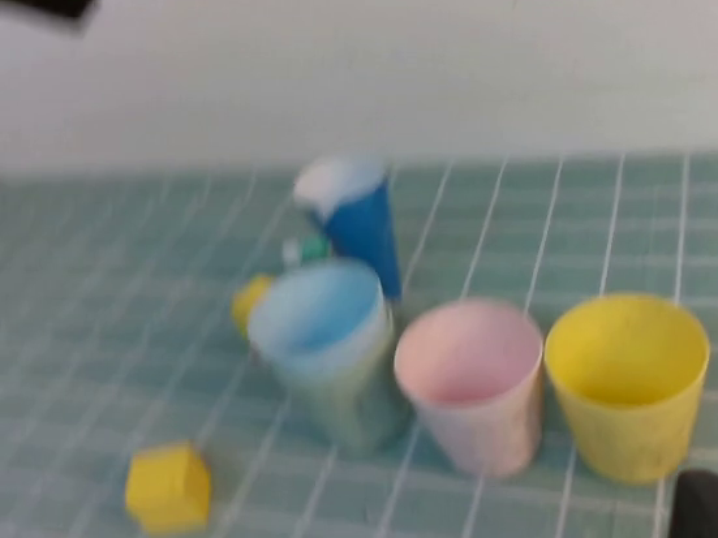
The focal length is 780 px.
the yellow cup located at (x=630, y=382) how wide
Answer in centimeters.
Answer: 7.1 cm
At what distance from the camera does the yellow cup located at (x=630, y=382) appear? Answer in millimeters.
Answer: 434 mm
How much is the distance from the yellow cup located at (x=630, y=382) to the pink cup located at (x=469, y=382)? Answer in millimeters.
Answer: 88 mm
